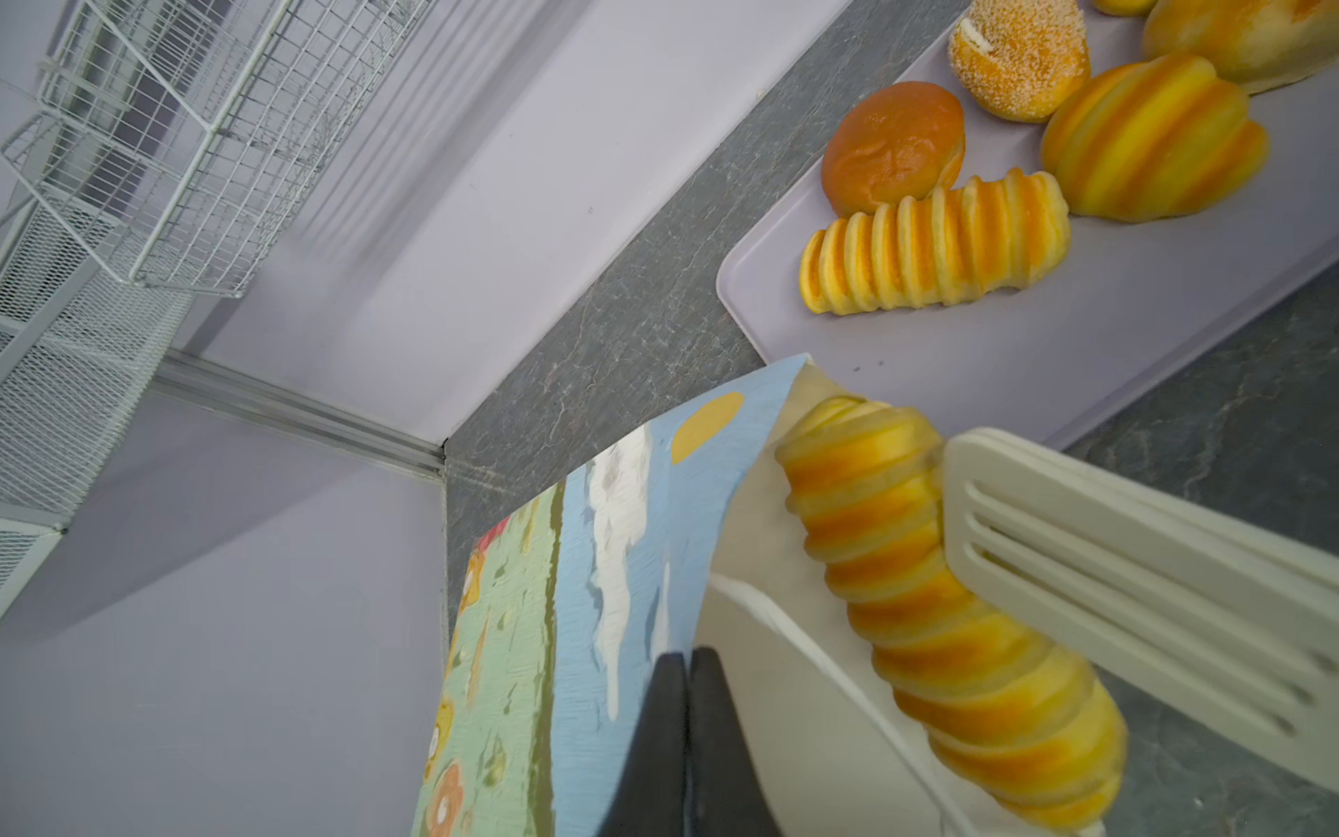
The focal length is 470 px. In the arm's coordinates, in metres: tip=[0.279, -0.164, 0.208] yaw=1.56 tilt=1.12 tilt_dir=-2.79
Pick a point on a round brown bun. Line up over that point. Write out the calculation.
Round brown bun: pixel (899, 141)
Going straight down, the gripper lands at: (910, 699)
Gap right in the picture ≈ 0.078 m (as if seen from straight overhead; perspective puts the point's pixel left of the landing spot)
Gap up in the picture ≈ 0.288 m
Picture right, in the arm's axes = (cos(yaw), sin(yaw)) = (cos(1.56), sin(1.56)) = (0.011, 1.000)
Picture up, in the arm's axes = (-sin(yaw), cos(yaw)) = (-1.000, 0.011)
Move = gap right × picture right + gap up × picture up = 0.078 × (0.011, 1.000) + 0.288 × (-1.000, 0.011) = (-0.287, 0.081) m
Goal = tip + move = (0.279, -0.164) + (-0.287, 0.081) = (-0.008, -0.083) m
Distance to move = √((-0.287)² + 0.081²) = 0.298 m
Lined up before moving (within 0.02 m)? 0.298 ≥ 0.02, so no
